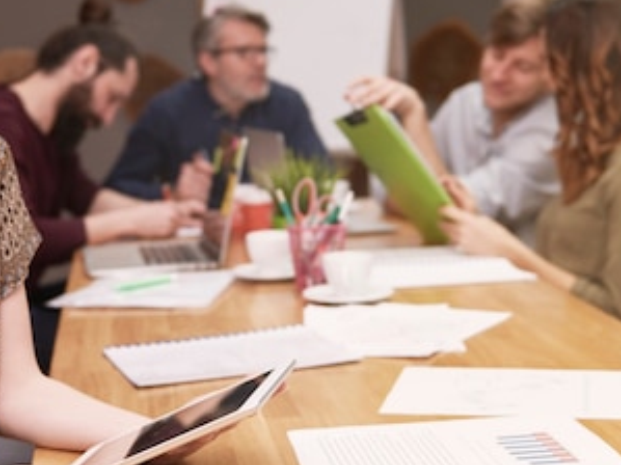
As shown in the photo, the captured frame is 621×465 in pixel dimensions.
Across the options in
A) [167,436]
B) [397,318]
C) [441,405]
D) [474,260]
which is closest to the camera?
[167,436]

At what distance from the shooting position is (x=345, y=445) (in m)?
1.33

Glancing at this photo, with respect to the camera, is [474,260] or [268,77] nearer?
[474,260]

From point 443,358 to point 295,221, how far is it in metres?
0.71

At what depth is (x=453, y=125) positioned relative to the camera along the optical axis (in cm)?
368

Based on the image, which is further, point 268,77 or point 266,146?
point 268,77

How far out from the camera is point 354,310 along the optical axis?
1.98 m

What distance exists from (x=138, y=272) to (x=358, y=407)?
1.09 m

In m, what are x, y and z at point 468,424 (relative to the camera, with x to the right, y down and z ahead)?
(0.16, 0.20, 1.38)

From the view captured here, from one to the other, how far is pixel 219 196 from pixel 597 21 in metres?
0.80

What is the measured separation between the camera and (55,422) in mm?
1389

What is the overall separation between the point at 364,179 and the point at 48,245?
8.39ft

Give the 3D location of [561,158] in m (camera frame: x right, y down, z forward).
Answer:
(0.49, -0.15, 2.67)

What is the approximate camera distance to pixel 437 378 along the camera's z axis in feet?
5.16

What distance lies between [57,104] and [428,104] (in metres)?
2.56

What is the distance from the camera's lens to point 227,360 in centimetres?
168

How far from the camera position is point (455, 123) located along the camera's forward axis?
12.1 feet

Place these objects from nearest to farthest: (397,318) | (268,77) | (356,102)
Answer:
(397,318)
(356,102)
(268,77)

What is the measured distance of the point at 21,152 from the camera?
10.5 ft

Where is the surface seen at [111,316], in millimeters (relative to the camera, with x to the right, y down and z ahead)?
(-308, 130, 2055)

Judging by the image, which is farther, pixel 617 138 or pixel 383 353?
pixel 617 138

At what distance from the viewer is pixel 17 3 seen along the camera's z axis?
18.0ft

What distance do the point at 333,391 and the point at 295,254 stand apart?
68cm
